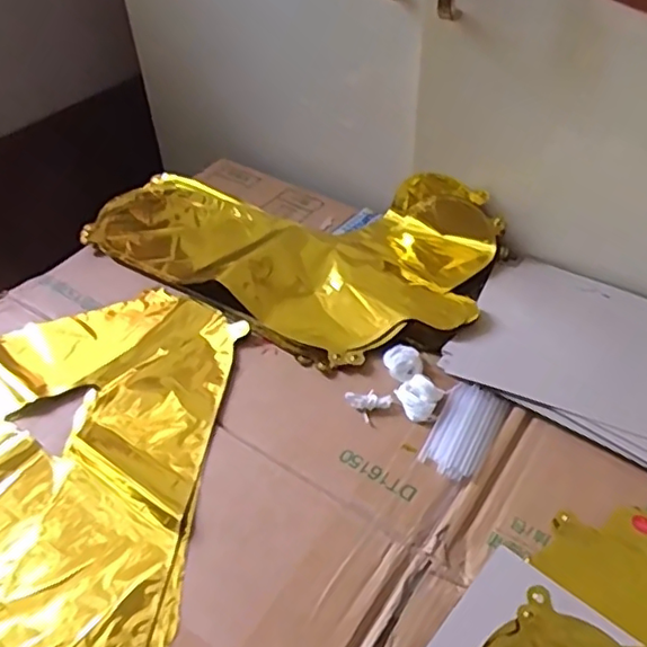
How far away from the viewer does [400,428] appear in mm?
526

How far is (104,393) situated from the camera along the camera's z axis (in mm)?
557

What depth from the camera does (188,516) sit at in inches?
18.55

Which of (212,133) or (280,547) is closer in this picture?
(280,547)

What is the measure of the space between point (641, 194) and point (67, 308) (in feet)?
1.890

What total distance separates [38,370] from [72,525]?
180 millimetres

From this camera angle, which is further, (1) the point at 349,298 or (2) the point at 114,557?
(1) the point at 349,298

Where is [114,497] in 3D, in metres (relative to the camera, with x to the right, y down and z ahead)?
(-0.154, 0.128, 0.485)

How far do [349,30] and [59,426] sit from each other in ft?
3.229

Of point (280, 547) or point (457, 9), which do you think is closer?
point (280, 547)

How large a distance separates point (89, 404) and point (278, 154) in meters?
0.865

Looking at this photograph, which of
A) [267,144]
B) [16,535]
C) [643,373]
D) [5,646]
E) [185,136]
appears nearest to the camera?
[5,646]

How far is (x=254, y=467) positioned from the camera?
505mm

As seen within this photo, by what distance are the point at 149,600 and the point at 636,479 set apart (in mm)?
355

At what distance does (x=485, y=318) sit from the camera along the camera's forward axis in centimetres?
59.3

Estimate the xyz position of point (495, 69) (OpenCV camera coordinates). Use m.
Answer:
(0.157, -0.233, 0.602)

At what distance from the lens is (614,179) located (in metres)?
0.640

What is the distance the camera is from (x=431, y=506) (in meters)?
0.477

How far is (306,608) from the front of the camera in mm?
426

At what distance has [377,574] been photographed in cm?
44.1

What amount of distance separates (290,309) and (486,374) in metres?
0.185

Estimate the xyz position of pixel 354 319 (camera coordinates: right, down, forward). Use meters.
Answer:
(0.028, -0.004, 0.598)

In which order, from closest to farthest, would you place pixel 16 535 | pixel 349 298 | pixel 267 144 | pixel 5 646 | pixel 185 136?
pixel 5 646 < pixel 16 535 < pixel 349 298 < pixel 185 136 < pixel 267 144
